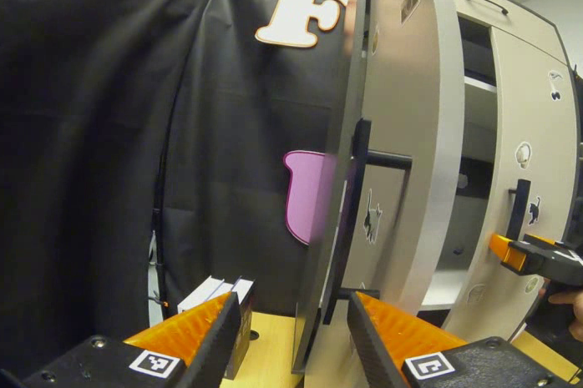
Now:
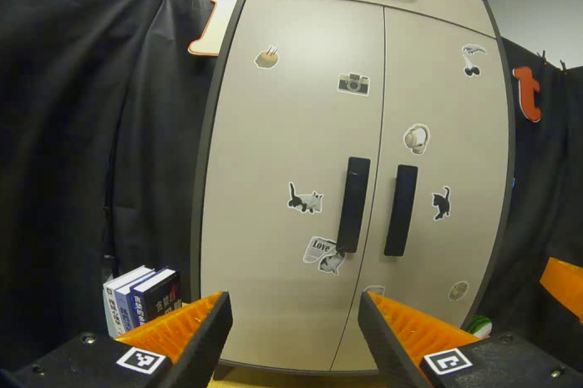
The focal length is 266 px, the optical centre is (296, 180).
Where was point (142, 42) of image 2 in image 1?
[198, 23]
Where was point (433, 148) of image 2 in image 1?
[532, 164]
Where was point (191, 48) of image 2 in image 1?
[259, 35]
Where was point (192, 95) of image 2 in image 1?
[260, 87]
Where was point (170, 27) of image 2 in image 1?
[227, 11]
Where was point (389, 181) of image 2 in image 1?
[503, 193]
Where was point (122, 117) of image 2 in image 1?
[176, 106]
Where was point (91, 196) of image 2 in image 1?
[139, 197]
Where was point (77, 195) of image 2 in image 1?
[122, 196]
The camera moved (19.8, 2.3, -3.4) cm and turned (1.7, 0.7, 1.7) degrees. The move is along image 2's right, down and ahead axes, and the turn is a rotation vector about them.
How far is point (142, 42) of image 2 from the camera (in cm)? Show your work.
Same point in image 1: (198, 23)
Lens distortion: too large to triangulate
Estimated depth ≈ 66.6 cm
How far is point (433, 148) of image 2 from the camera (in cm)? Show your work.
Same point in image 1: (532, 164)
Lens distortion: too large to triangulate
Estimated depth ≈ 37.4 cm
